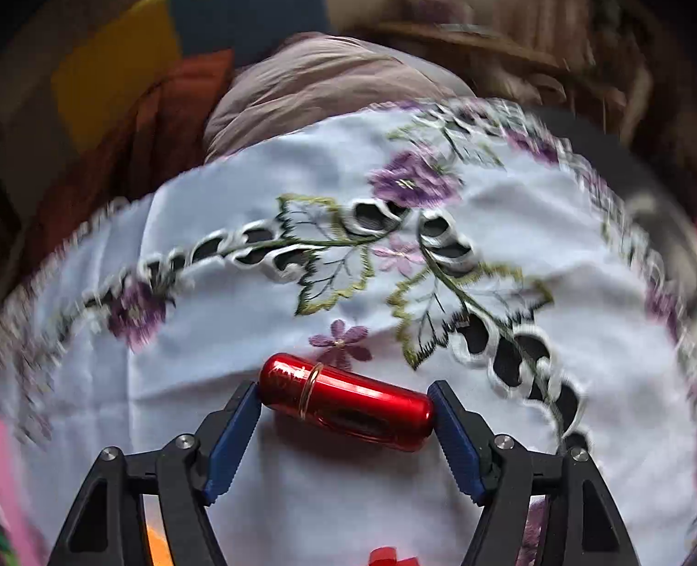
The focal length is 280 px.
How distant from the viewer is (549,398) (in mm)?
102

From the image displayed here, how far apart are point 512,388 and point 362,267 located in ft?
0.32

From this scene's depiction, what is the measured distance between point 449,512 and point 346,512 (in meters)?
0.04

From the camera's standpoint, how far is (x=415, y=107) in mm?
244

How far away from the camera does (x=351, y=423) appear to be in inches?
3.70

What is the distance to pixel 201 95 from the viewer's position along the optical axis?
1.125 ft

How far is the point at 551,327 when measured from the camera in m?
0.12

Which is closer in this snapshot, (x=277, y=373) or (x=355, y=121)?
(x=277, y=373)

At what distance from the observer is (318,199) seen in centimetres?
17.9

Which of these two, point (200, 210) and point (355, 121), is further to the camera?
point (355, 121)

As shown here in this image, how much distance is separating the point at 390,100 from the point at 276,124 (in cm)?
13.9

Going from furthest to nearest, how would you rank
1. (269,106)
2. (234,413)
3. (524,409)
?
(269,106), (524,409), (234,413)

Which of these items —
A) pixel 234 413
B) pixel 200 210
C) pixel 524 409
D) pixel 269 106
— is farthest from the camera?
pixel 269 106

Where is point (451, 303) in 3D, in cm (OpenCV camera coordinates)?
(5.1, 1.0, 13.3)

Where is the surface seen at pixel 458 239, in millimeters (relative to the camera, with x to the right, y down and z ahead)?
(63, -26, 153)

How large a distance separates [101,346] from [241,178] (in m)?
0.17

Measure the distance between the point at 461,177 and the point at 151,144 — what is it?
440mm

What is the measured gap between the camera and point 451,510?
8.3 centimetres

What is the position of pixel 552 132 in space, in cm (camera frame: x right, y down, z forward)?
(22.8, -17.7, 22.3)

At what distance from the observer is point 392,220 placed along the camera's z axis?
16.4 cm

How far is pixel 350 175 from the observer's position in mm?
189

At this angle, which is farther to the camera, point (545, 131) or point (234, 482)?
point (545, 131)

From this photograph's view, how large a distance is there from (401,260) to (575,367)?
11.2cm
